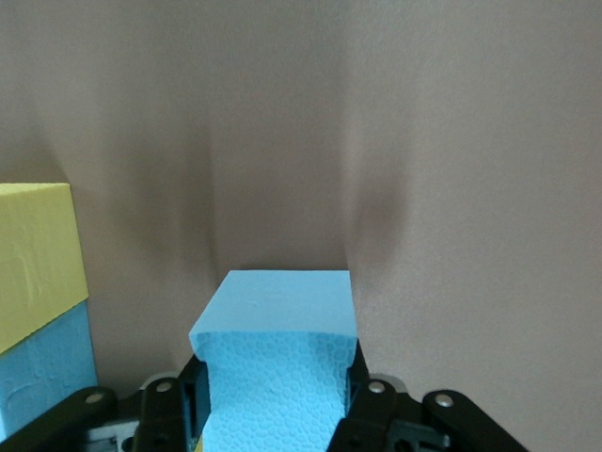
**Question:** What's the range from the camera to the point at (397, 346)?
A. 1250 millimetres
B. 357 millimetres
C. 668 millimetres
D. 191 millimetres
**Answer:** D

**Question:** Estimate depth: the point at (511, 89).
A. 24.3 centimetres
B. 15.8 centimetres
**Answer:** B

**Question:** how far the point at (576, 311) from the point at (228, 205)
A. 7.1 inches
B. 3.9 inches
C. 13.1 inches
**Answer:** A

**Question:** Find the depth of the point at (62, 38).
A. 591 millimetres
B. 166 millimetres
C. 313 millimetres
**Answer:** B

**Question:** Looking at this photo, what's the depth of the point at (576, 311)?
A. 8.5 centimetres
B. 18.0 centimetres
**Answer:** B

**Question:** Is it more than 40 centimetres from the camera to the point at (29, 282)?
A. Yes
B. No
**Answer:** B

